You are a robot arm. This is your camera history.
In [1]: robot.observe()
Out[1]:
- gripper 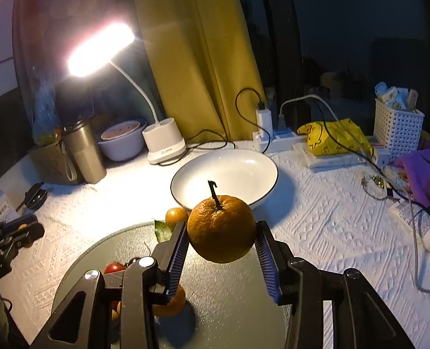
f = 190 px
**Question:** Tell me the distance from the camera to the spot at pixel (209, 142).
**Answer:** Roughly 51 cm.

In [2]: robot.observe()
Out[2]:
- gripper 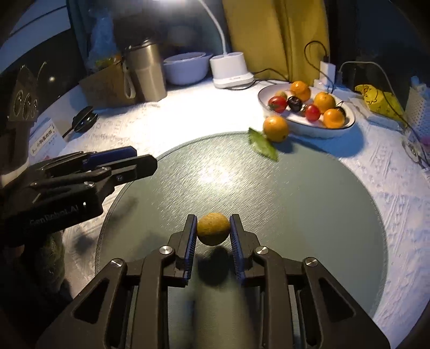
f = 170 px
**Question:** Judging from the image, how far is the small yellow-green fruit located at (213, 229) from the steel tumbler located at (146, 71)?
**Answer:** Roughly 36 cm.

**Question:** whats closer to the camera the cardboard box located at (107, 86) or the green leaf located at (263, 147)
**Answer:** The green leaf.

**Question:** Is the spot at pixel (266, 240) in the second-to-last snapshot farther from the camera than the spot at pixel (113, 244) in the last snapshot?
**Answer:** No.

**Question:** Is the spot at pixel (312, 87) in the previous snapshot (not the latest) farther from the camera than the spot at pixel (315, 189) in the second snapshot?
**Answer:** Yes.

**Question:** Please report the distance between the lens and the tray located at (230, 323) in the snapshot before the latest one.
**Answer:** Roughly 14 cm.

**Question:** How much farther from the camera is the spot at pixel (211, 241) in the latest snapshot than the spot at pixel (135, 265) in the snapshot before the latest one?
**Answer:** 4 cm.

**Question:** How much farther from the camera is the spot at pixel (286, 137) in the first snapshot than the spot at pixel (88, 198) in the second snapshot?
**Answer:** 32 cm.

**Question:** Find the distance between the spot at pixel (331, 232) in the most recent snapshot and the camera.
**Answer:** Roughly 12 cm.

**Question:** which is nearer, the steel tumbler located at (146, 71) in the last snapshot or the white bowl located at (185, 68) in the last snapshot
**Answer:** The steel tumbler.

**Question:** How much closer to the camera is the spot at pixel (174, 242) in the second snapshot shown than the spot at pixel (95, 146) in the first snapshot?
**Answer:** 32 cm.

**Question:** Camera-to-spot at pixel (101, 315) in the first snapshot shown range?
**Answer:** Roughly 5 cm.

